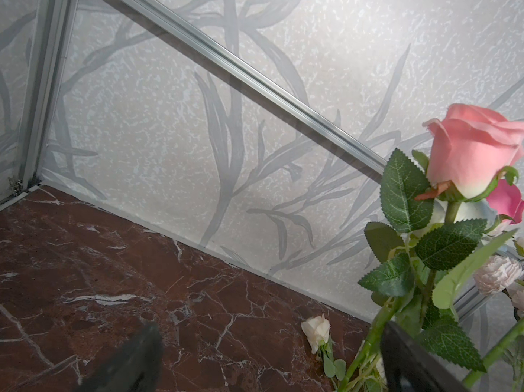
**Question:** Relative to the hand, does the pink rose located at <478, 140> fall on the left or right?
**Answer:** Right.

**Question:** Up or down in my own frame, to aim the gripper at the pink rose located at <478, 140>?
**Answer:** Up.

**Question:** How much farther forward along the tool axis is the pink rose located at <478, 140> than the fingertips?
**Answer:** 8.7 cm.

